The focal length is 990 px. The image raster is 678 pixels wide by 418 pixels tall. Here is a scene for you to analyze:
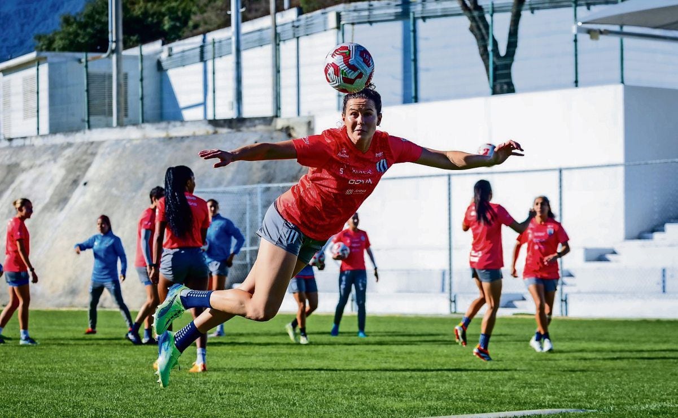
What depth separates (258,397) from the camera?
8.50 metres

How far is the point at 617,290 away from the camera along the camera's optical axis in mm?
20156

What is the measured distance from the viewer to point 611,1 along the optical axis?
25.2 metres

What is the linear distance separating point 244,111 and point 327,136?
26.4m

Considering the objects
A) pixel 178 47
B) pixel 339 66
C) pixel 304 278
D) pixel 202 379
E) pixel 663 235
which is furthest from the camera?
pixel 178 47

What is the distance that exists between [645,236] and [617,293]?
220 centimetres

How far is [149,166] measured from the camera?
28.3 metres

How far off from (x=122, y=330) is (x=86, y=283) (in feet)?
28.7

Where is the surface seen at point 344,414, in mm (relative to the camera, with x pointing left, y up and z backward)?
(-43, -1560, -7539)

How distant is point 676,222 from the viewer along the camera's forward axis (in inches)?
855

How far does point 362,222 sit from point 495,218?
12.4m

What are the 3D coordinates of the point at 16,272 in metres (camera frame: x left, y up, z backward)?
(4.48, -0.88, -13.82)

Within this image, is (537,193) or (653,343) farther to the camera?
(537,193)

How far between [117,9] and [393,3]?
9.15 meters

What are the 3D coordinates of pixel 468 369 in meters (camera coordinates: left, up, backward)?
(-1.42, -1.76, -10.91)

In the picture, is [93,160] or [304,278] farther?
[93,160]

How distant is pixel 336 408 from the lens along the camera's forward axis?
790 cm

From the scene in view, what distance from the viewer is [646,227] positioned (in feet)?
71.3

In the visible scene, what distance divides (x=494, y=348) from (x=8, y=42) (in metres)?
17.0

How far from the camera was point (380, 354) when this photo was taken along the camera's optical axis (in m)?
12.7

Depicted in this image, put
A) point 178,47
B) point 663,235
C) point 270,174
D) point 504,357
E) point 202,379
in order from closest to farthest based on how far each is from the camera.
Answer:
point 202,379 → point 504,357 → point 663,235 → point 270,174 → point 178,47

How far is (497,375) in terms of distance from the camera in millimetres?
10242

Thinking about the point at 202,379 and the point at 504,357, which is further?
the point at 504,357
